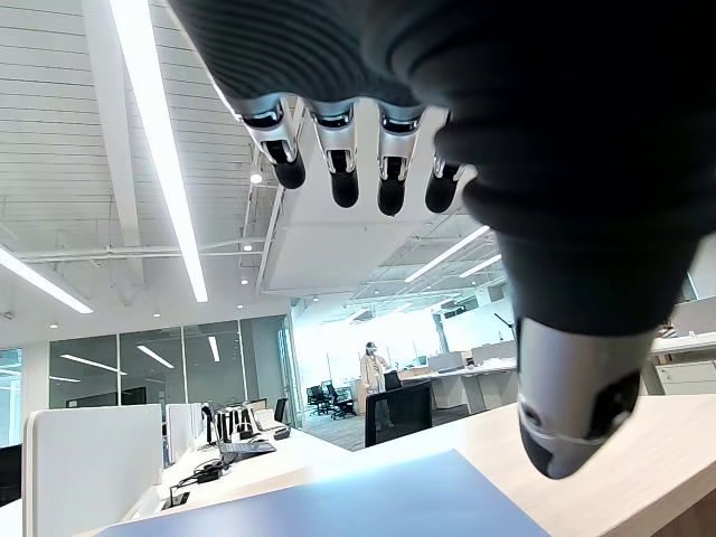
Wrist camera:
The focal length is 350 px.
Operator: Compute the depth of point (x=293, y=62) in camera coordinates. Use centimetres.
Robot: 6.7
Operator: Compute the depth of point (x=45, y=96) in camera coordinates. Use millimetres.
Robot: 2034
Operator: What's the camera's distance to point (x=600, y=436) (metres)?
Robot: 0.074
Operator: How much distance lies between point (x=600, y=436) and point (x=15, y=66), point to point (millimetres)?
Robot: 2851
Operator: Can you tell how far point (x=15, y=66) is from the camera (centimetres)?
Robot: 181.7
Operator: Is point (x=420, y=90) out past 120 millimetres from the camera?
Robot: No
